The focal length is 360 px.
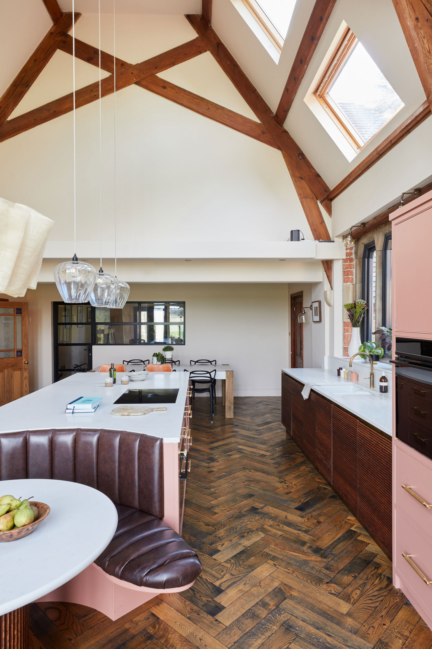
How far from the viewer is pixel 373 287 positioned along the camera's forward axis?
4289 mm

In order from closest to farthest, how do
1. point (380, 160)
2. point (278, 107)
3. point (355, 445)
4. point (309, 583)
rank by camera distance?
point (309, 583) < point (355, 445) < point (380, 160) < point (278, 107)

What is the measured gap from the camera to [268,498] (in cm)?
312

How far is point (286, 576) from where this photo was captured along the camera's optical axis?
218 cm

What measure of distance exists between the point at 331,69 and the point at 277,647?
447 cm

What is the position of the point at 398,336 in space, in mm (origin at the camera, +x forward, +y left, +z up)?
(2074, -1053, -66)

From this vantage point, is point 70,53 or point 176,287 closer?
point 70,53

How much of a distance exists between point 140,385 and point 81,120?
3845 mm

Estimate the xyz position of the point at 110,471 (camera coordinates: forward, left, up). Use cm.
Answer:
(218, 64, -88)

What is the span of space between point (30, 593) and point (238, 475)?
9.06 ft

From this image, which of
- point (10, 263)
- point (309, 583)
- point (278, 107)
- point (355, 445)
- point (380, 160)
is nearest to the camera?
point (10, 263)

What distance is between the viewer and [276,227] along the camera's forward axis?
16.4 ft

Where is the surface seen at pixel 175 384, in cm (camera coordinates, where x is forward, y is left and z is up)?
(377, 42, -62)

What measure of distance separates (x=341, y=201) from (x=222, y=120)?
2.04 m

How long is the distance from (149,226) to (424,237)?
3835 millimetres

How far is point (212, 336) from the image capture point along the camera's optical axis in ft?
24.7

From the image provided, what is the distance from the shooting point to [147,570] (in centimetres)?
162

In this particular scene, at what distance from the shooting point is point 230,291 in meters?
7.43

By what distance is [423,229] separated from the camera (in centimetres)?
181

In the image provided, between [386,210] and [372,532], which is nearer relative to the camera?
[372,532]

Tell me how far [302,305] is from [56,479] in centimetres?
530

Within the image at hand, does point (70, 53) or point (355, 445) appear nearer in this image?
point (355, 445)

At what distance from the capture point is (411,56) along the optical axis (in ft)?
8.20
